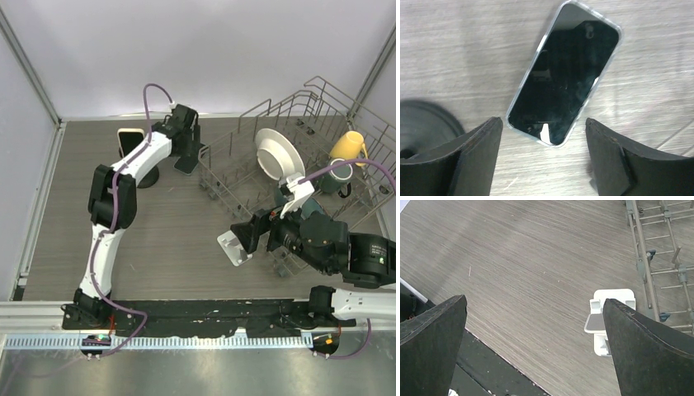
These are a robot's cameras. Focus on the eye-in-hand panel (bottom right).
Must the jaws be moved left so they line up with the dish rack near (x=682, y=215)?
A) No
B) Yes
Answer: A
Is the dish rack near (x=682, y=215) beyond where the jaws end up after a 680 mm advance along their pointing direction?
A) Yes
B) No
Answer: B
